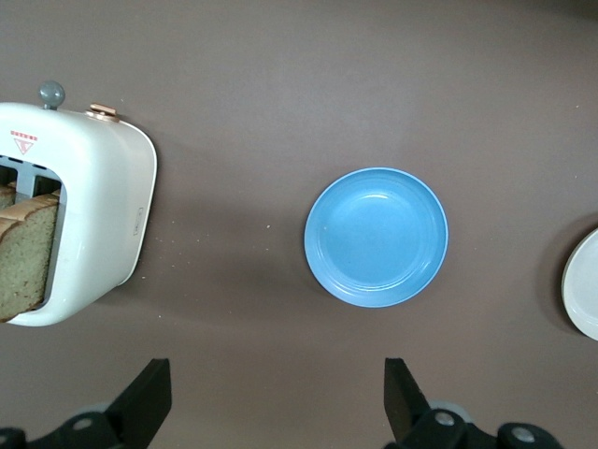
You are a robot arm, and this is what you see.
pos of the bread slice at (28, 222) relative to cam, x right, y down, z forward, in centimetres
-24.0, -0.6, 31.5

Determine where the toaster lies with respect to the gripper's fingertips, reporting x, y, z in centimetres with camera axes x right, y down, z forward.
-19.4, -13.3, 18.2

